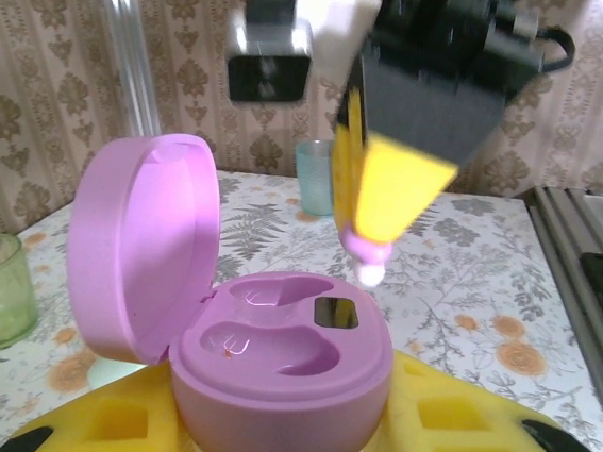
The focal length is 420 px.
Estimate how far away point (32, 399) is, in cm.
34.9
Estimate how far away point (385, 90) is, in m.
0.16
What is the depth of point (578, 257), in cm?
49.6
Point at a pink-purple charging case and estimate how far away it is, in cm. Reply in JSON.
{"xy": [280, 392], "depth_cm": 5.7}
